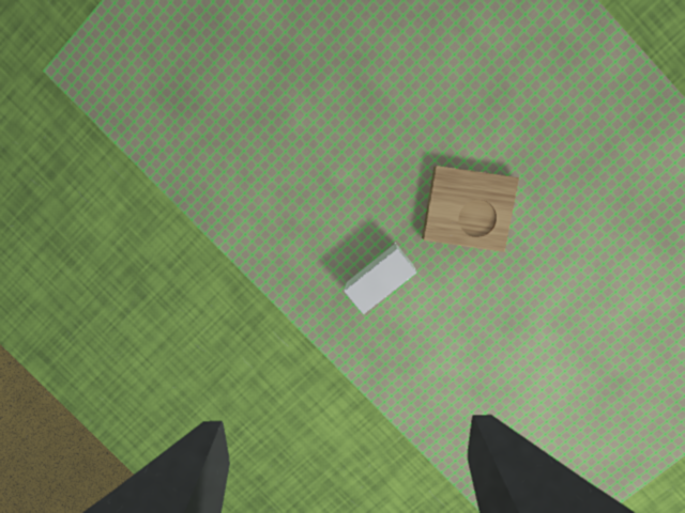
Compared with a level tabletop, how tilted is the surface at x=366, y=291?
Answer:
~0°
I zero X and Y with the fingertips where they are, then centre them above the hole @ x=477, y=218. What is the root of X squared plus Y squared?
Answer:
~10 cm
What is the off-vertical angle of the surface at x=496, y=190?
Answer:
~90°
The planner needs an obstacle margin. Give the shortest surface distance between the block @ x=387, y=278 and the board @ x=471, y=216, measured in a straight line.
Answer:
~2 cm
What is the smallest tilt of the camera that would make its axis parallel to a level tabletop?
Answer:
~80°
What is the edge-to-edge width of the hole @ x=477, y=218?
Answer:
~3 cm
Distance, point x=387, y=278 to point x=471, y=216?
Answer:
~9 cm
